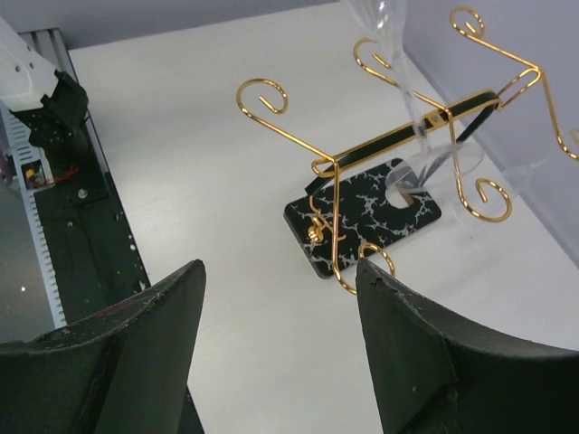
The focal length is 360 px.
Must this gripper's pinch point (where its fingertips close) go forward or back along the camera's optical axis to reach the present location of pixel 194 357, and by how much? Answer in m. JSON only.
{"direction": "forward", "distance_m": 0.341}

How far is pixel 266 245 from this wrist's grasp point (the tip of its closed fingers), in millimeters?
430

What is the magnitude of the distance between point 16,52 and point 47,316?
1.094ft

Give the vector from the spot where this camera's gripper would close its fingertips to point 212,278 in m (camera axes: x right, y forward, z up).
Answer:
(-0.114, 0.391, -0.068)

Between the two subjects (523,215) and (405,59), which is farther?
(405,59)

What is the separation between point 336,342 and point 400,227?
0.224 meters

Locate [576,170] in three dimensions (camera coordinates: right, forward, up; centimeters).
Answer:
(52.2, 63.7, 9.0)

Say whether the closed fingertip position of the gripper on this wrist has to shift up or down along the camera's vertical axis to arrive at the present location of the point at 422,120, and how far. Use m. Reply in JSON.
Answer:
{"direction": "up", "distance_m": 0.126}

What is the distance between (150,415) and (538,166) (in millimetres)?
819

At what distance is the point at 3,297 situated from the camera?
480 mm

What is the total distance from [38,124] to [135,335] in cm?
52.0

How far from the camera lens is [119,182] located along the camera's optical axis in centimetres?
58.3

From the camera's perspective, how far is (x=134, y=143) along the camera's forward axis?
61.8cm

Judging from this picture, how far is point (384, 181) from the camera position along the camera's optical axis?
64.7cm

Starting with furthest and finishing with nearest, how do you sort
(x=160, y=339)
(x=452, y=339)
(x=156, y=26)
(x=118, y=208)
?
(x=156, y=26)
(x=118, y=208)
(x=160, y=339)
(x=452, y=339)

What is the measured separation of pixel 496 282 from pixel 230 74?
25.23 inches

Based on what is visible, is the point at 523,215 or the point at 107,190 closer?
the point at 107,190

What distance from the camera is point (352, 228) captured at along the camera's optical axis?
23.40 inches

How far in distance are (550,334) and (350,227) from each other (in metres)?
0.382

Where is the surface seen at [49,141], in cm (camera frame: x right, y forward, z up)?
(-33.9, 49.4, 11.1)

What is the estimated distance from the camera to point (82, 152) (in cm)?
56.5

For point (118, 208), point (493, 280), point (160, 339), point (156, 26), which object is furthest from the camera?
point (156, 26)

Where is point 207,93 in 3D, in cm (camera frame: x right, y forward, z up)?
(-16.0, 69.2, 24.8)

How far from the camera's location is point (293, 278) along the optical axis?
56.1 cm

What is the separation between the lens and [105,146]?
1.990 ft

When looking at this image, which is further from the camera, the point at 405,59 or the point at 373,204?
the point at 405,59

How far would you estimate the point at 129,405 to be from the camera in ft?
0.250
